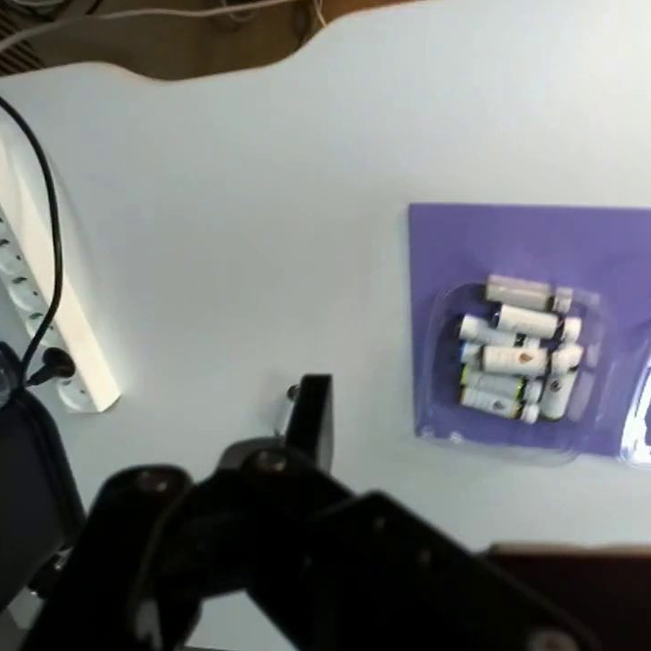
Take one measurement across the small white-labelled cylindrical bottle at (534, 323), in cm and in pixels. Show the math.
Physical size: about 7.9 cm
Opposite edges: (493, 316), (580, 331)
Size in pixels = sqrt((580 - 493)^2 + (331 - 316)^2) = 88 px
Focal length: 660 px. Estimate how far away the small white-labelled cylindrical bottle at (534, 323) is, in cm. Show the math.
Distance = focal length * physical size / size in pixels = 660 * 7.9 / 88 = 59.2 cm
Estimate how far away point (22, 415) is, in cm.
82.9
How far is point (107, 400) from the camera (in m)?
0.763
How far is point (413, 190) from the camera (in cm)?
59.3
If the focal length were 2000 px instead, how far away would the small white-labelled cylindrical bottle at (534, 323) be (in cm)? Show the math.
Distance = focal length * physical size / size in pixels = 2000 * 7.9 / 88 = 179.5 cm
